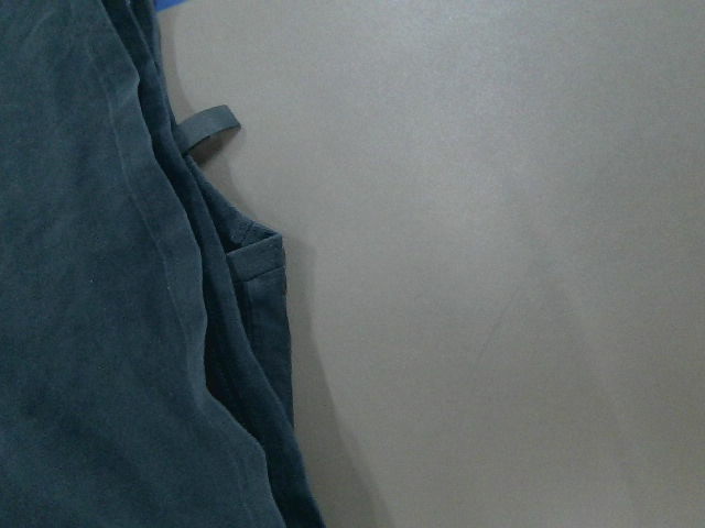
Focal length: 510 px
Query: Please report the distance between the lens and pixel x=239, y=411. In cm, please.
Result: The depth is 23.1 cm.
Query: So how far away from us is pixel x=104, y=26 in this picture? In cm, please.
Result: I'd say 28.1 cm.
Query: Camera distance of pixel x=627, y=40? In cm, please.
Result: Looks like 24.6 cm.
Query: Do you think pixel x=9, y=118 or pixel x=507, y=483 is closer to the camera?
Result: Pixel x=507, y=483 is closer.
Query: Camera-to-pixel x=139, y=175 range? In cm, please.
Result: That's 25.8 cm.
